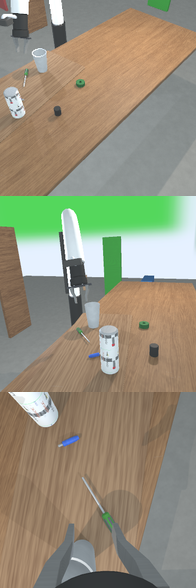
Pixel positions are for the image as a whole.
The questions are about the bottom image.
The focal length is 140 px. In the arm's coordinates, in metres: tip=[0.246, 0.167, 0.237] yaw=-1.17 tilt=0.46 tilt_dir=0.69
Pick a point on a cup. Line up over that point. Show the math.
Cup: at (82, 556)
Spot straight below the gripper: (98, 512)
Error right in the image ≈ -0.018 m
Error up in the image ≈ -0.047 m
Image right, in the arm's axes = (cos(yaw), sin(yaw)) = (cos(-1.17), sin(-1.17)) = (0.390, -0.921)
Image up, in the arm's axes = (-sin(yaw), cos(yaw)) = (0.921, 0.390)
Move = error right × image right + error up × image up = -0.018 × (0.390, -0.921) + (-0.047) × (0.921, 0.390) = (-0.050, -0.002) m
Goal = tip + move = (0.246, 0.167) + (-0.050, -0.002) = (0.196, 0.165) m
Distance to move = √((-0.050)² + (-0.002)²) = 0.050 m
Lined up to begin with (within 0.02 m)? 0.050 ≥ 0.02, so no
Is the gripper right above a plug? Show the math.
Plug: at (69, 441)
Spot straight below the gripper: (98, 512)
Error right in the image ≈ -0.056 m
Error up in the image ≈ 0.144 m
Image right, in the arm's axes = (cos(yaw), sin(yaw)) = (cos(-1.17), sin(-1.17)) = (0.390, -0.921)
Image up, in the arm's axes = (-sin(yaw), cos(yaw)) = (0.921, 0.390)
Move = error right × image right + error up × image up = -0.056 × (0.390, -0.921) + 0.144 × (0.921, 0.390) = (0.111, 0.108) m
Goal = tip + move = (0.246, 0.167) + (0.111, 0.108) = (0.357, 0.275) m
Distance to move = √(0.111² + 0.108²) = 0.155 m
Lined up (within 0.02 m)? 0.155 ≥ 0.02, so no
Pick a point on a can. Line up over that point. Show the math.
Can: at (30, 397)
Spot straight below the gripper: (98, 512)
Error right in the image ≈ -0.095 m
Error up in the image ≈ 0.185 m
Image right, in the arm's axes = (cos(yaw), sin(yaw)) = (cos(-1.17), sin(-1.17)) = (0.390, -0.921)
Image up, in the arm's axes = (-sin(yaw), cos(yaw)) = (0.921, 0.390)
Move = error right × image right + error up × image up = -0.095 × (0.390, -0.921) + 0.185 × (0.921, 0.390) = (0.133, 0.160) m
Goal = tip + move = (0.246, 0.167) + (0.133, 0.160) = (0.379, 0.327) m
Distance to move = √(0.133² + 0.160²) = 0.208 m
Lined up to begin with (within 0.02 m)? 0.208 ≥ 0.02, so no
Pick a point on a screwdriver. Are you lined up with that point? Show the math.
Screwdriver: at (105, 514)
Spot straight below the gripper: (98, 512)
Error right in the image ≈ 0.014 m
Error up in the image ≈ -0.003 m
Image right, in the arm's axes = (cos(yaw), sin(yaw)) = (cos(-1.17), sin(-1.17)) = (0.390, -0.921)
Image up, in the arm's axes = (-sin(yaw), cos(yaw)) = (0.921, 0.390)
Move = error right × image right + error up × image up = 0.014 × (0.390, -0.921) + (-0.003) × (0.921, 0.390) = (0.003, -0.014) m
Goal = tip + move = (0.246, 0.167) + (0.003, -0.014) = (0.249, 0.153) m
Distance to move = √(0.003² + (-0.014)²) = 0.014 m
Lined up (within 0.02 m)? 0.014 < 0.02, so yes
